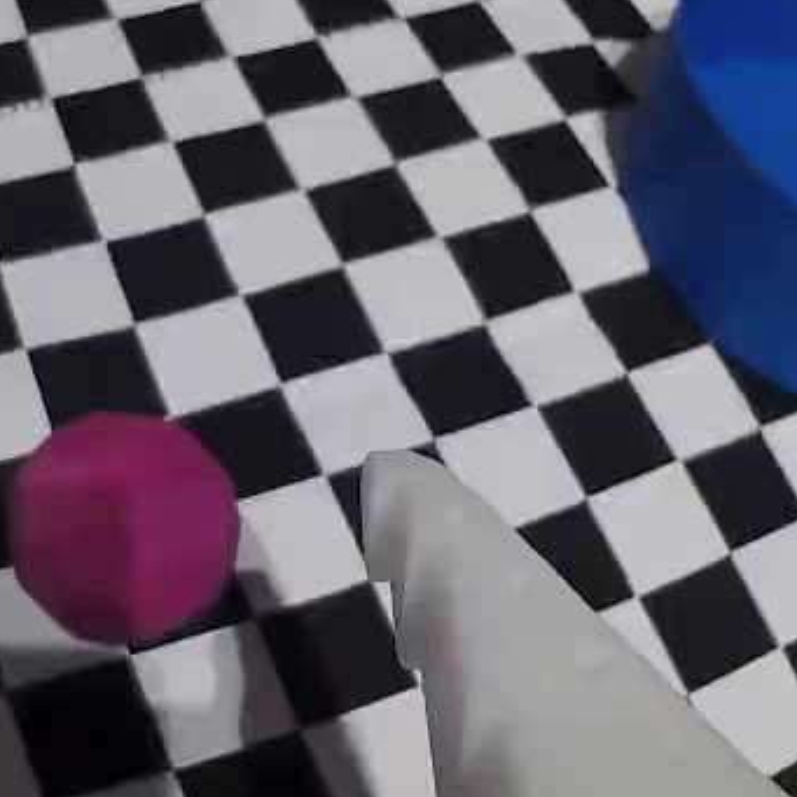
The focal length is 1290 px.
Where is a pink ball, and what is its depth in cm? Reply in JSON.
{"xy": [122, 527], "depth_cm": 17.5}
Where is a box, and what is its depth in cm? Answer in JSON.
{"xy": [795, 220], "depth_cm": 20.0}
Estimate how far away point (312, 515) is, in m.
0.209
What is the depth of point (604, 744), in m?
0.075
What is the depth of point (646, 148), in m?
0.240
